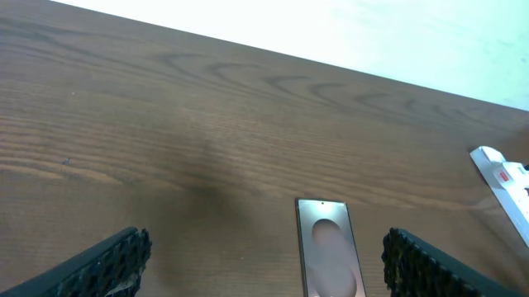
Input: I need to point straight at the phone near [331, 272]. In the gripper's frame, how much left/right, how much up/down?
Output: Right by 80 millimeters and down by 206 millimeters.
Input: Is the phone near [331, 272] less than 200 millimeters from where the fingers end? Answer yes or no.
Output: No.
